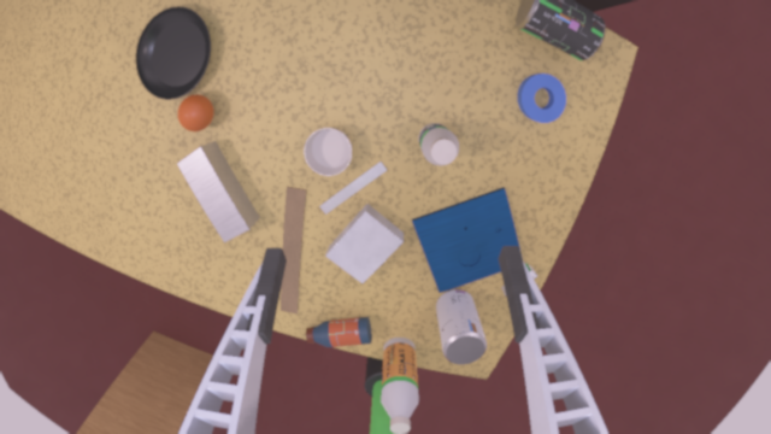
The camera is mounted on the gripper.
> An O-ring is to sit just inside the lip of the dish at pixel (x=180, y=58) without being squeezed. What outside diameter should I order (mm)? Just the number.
144
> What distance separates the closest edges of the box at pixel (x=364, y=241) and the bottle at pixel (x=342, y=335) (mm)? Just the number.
80
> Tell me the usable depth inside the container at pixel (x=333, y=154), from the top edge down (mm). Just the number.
28
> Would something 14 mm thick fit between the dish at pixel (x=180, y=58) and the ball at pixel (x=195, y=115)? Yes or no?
No
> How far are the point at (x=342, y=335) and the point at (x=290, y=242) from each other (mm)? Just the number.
179
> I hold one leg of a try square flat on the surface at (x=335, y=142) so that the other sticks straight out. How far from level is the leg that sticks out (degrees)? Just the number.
90
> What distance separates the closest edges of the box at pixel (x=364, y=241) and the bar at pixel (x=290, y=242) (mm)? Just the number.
45
